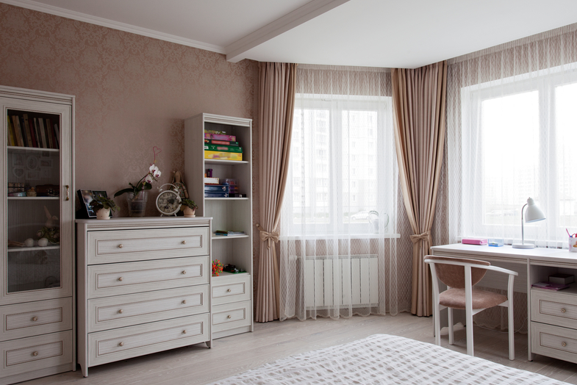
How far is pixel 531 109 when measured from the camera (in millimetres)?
3656

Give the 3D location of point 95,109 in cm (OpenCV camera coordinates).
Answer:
(-154, -67, 356)

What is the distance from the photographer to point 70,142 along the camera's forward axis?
10.3ft

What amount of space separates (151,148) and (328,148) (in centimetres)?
175

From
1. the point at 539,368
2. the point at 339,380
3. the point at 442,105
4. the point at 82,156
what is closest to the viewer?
the point at 339,380

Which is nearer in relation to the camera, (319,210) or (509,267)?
(509,267)

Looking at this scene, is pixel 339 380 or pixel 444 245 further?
pixel 444 245

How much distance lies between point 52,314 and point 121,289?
46cm

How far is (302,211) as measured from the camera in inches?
174

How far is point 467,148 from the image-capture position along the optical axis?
418 cm

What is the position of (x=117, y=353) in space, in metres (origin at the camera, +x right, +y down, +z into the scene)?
(-1.20, 1.14, 3.18)

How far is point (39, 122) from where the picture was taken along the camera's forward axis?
10.0 ft

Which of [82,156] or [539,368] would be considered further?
[82,156]

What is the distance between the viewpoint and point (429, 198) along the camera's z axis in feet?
14.4

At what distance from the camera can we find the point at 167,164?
3.93m

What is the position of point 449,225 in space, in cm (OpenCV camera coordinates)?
(164, 33, 433)

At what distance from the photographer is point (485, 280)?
12.7ft

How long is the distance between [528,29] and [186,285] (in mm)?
3406

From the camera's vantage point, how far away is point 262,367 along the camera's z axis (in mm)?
1689

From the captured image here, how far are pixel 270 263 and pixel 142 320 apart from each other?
54.5 inches

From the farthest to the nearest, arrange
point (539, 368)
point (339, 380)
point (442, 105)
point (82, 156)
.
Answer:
point (442, 105), point (82, 156), point (539, 368), point (339, 380)

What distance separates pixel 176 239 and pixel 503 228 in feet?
9.37

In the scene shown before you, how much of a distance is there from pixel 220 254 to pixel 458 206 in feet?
7.83
